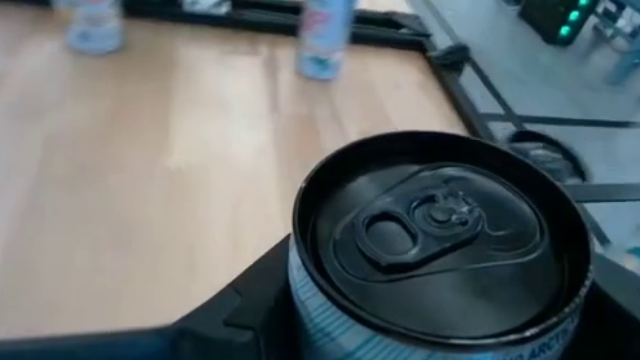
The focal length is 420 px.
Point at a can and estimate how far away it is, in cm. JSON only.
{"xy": [442, 255], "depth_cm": 8.7}
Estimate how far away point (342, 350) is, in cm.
7.7
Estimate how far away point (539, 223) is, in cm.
9.3
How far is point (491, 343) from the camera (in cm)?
7.2
